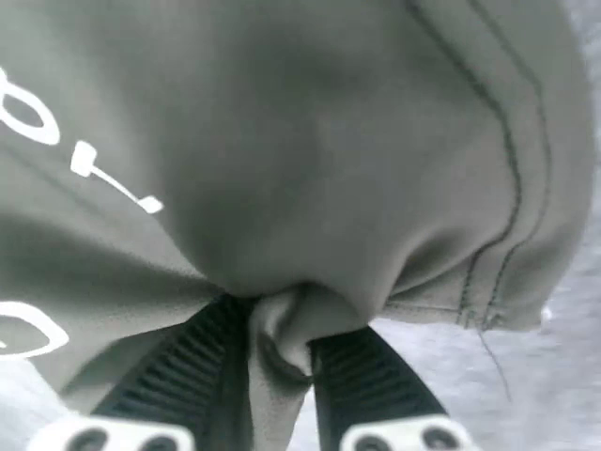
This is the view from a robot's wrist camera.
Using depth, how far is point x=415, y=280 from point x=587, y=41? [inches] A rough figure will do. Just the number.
3

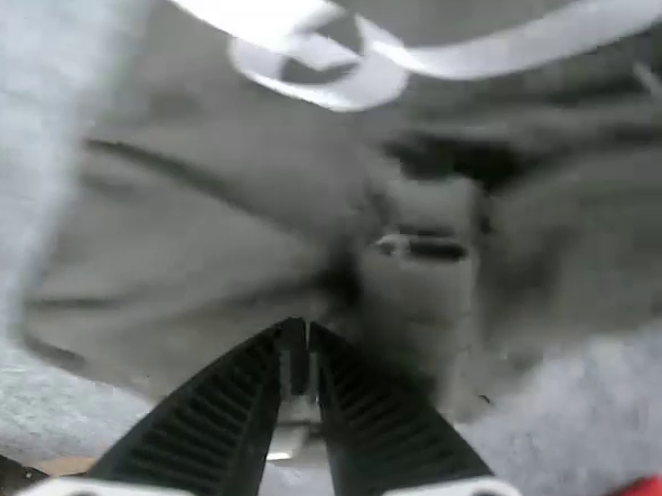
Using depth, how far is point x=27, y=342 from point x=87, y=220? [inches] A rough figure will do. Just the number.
3

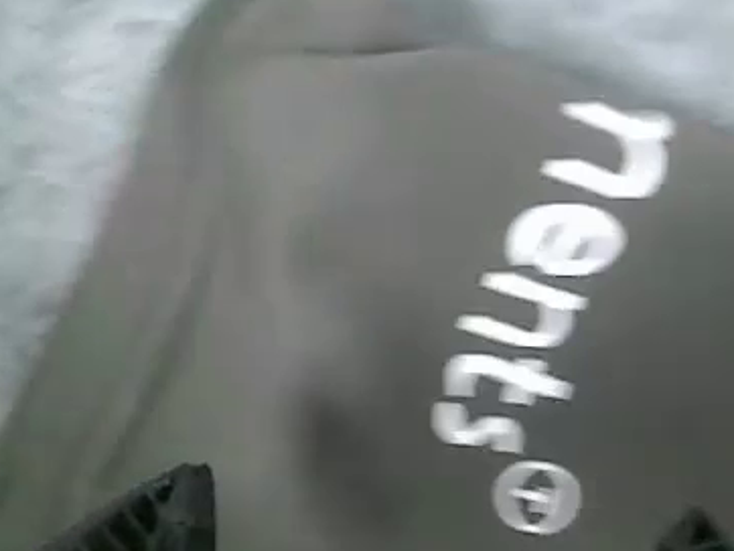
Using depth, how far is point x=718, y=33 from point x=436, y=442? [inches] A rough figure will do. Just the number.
3

